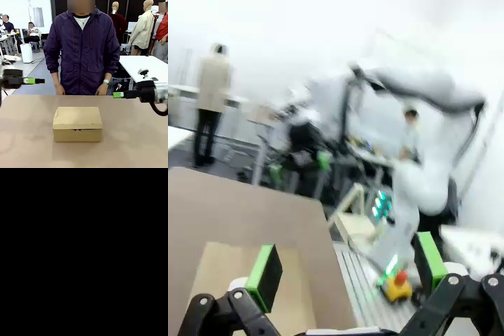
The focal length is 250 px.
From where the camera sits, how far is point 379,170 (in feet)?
8.561

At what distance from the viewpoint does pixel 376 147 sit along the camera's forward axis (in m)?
2.617

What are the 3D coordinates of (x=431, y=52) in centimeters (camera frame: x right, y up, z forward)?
(167.9, 204.7, 396.1)

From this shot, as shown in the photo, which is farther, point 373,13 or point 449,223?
point 373,13

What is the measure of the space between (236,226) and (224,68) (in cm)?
235.3

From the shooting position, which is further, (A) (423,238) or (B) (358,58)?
(B) (358,58)

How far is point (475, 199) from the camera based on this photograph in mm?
2517

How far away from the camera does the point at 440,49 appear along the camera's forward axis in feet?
12.463

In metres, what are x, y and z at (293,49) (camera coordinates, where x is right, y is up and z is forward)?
(-0.658, 1.828, 3.590)

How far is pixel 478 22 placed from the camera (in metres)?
2.887

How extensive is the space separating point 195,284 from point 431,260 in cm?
36.8

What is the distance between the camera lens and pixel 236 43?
3366 mm

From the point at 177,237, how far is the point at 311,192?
2311 mm

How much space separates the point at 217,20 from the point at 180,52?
782 mm

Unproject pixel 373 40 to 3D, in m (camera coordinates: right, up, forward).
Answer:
(0.608, 2.073, 3.730)

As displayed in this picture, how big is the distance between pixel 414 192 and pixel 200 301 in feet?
2.517

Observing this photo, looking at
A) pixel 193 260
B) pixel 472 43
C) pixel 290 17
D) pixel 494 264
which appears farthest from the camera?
pixel 290 17

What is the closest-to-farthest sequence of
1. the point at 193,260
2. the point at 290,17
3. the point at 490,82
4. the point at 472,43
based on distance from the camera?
the point at 193,260 < the point at 490,82 < the point at 472,43 < the point at 290,17

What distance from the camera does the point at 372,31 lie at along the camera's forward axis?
3.673 metres

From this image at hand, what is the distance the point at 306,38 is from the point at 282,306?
3.919 m

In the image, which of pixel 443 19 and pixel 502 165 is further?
pixel 443 19

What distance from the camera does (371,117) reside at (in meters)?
2.546

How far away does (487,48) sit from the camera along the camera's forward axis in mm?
2720
